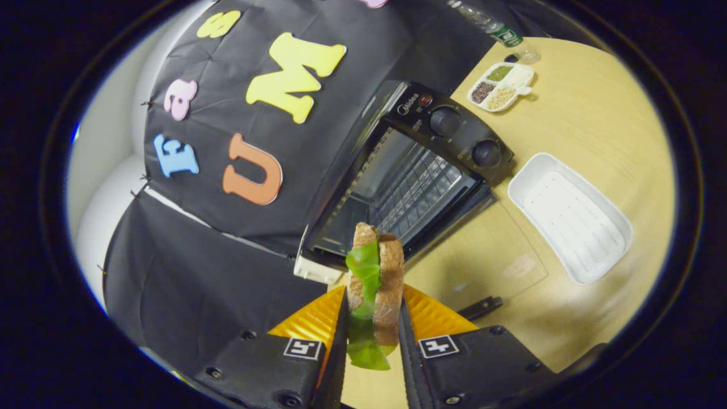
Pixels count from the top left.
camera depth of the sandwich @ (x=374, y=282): 106 millimetres
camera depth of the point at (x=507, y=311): 156 millimetres
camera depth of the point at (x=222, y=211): 812 millimetres
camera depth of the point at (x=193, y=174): 711 millimetres
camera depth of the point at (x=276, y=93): 558 millimetres
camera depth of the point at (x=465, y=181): 260 millimetres
